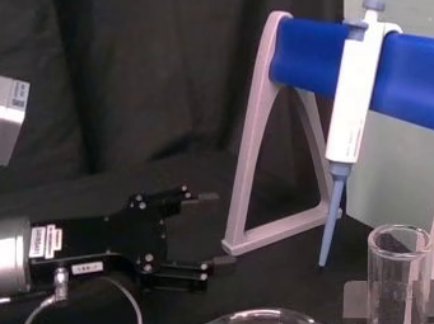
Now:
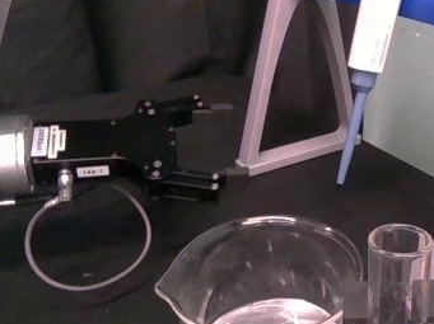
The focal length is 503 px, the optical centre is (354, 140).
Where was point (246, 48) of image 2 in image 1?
[229, 124]
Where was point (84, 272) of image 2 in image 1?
out of view
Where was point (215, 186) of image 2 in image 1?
[204, 276]
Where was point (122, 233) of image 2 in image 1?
[113, 321]
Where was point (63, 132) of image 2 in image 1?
[59, 231]
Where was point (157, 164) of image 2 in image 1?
[148, 258]
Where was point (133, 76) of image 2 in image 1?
[119, 157]
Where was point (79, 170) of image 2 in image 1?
[74, 268]
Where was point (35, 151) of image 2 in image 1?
[32, 252]
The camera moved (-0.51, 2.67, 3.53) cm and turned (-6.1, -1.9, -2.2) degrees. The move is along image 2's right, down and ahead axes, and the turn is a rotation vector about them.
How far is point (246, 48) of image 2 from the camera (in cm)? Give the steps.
In image 1: (229, 124)
Lens distortion: small
Corrected for the turn = (229, 124) rotated by (6.1, 1.9, 2.2) degrees = (247, 66)
Shift in y = 66 - 48 = 18 px
Pixels from centre = 66 - 140 = -74 px
Depth = (focal length * move down - pixels from centre * move ahead) / shift = (503 * 2.67 - (-74) * 3.53) / 18 = (1343.01 - (-261.22)) / 18 = 1604.23 / 18 = 89.1 cm
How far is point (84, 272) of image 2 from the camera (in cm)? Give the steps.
In image 1: out of view, so can't triangulate
Depth by eye ~ 40.7 cm
